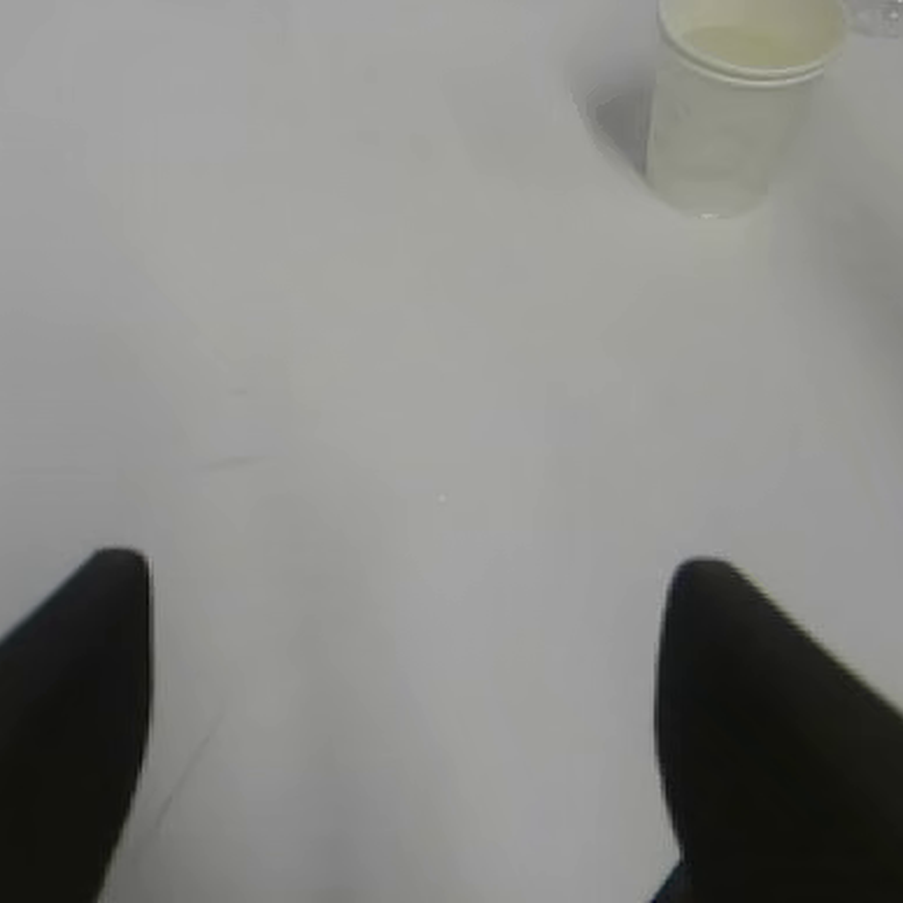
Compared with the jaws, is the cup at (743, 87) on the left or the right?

Right.

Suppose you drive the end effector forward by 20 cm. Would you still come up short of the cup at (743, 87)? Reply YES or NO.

YES.

